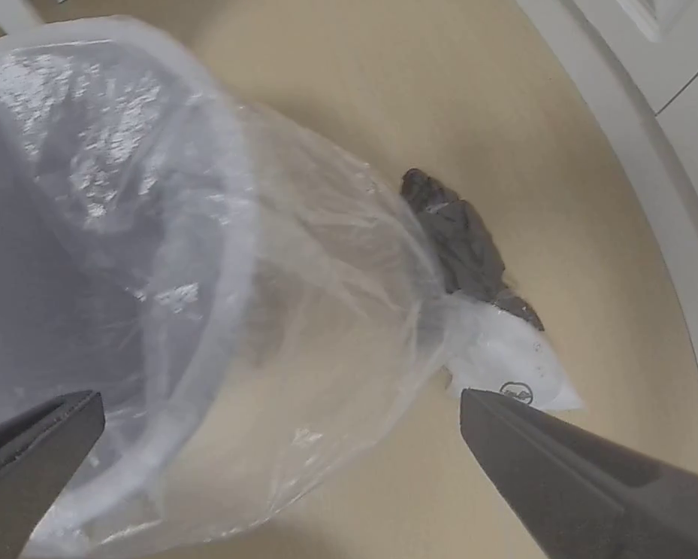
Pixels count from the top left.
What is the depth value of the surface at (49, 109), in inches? The depth is 6.0 in.
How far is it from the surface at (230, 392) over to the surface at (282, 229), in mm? Around 58 mm, point to point.
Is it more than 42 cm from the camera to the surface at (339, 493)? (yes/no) No
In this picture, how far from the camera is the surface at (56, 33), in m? About 0.126 m.
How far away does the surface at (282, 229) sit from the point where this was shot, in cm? 12.9 cm.
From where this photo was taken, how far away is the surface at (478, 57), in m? Around 0.431 m.
